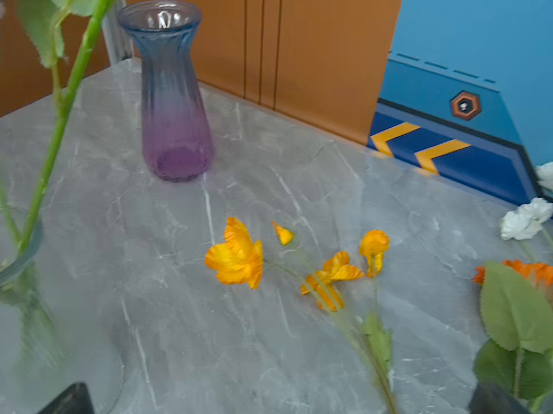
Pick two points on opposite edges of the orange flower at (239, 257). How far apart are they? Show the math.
Real span: about 4.4 cm
Edges: (224, 283), (251, 239)
Apparent span = sqrt((251 - 224)^2 + (283 - 239)^2) = 52 px
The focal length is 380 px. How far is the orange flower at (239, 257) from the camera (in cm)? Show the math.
Depth = focal length * real span / apparent span = 380 * 4.4 / 52 = 32.2 cm
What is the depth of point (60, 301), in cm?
26.9
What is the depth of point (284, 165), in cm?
62.6
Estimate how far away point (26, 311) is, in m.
0.244
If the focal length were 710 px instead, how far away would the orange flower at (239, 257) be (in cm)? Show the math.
Depth = focal length * real span / apparent span = 710 * 4.4 / 52 = 60.1 cm
